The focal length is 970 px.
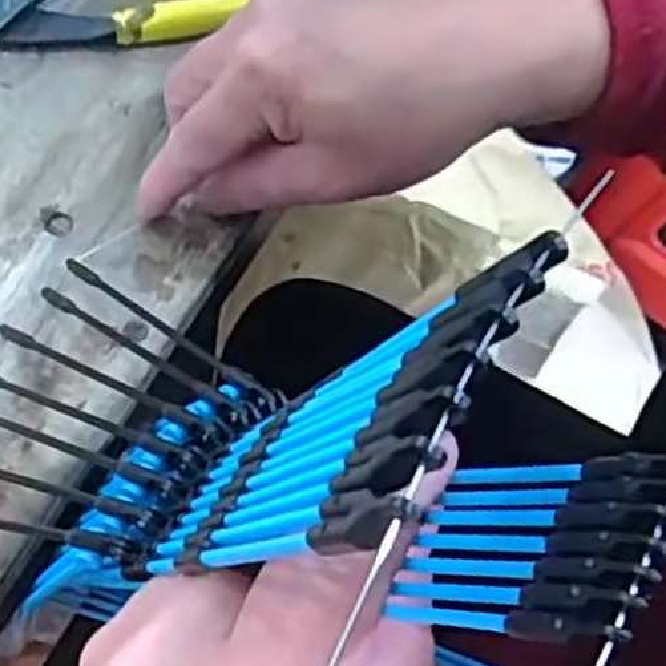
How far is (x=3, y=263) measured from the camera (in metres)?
0.327

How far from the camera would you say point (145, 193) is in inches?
12.76

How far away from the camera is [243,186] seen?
1.063 feet

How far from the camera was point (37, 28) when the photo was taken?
360 mm

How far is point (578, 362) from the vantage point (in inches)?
38.26

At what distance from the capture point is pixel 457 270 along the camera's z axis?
70.2 cm

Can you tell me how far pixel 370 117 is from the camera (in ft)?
0.940

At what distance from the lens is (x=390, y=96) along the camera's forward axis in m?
0.285
